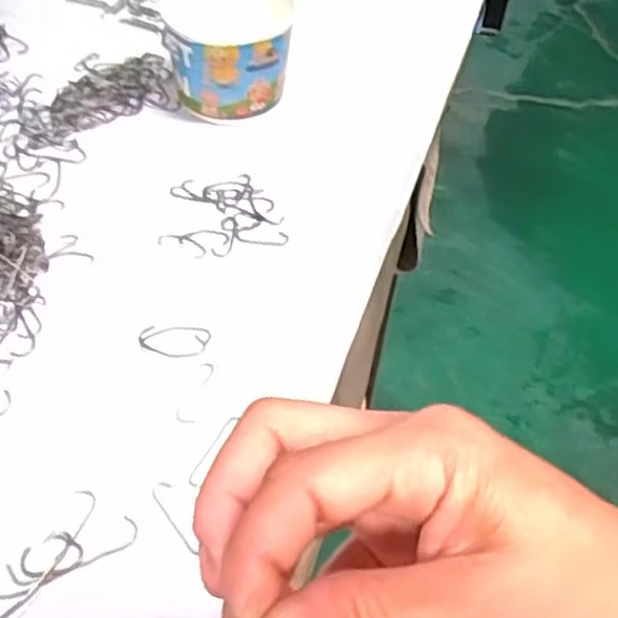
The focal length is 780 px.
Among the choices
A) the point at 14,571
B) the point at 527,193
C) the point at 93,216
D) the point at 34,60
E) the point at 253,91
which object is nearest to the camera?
the point at 14,571

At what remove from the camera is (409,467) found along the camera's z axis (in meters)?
0.19

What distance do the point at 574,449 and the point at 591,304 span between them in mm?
338

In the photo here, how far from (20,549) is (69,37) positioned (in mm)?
432

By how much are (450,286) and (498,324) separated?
116 mm

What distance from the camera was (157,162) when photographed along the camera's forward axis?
536 millimetres

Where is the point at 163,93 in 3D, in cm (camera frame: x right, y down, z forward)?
(-11.1, -16.3, 58.2)

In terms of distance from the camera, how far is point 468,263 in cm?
154.2

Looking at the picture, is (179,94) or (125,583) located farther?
(179,94)

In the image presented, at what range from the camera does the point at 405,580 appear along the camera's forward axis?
185 millimetres

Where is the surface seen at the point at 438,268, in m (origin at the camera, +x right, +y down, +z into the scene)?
(0.252, -0.080, 1.518)

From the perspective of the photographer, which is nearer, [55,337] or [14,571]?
[14,571]

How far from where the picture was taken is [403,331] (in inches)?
55.40

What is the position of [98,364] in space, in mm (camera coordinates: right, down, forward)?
(-115, 30, 425)

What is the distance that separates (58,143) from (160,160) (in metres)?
0.07

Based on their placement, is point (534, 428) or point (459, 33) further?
point (534, 428)

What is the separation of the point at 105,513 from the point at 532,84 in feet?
6.14

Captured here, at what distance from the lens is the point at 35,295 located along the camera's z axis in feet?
1.47

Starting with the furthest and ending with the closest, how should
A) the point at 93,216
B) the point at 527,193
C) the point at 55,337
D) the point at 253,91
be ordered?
the point at 527,193 > the point at 253,91 > the point at 93,216 > the point at 55,337

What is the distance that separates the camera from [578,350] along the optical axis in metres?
1.42

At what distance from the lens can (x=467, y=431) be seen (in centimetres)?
19.2

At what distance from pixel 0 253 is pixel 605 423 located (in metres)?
1.13

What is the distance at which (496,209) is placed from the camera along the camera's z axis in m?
1.66
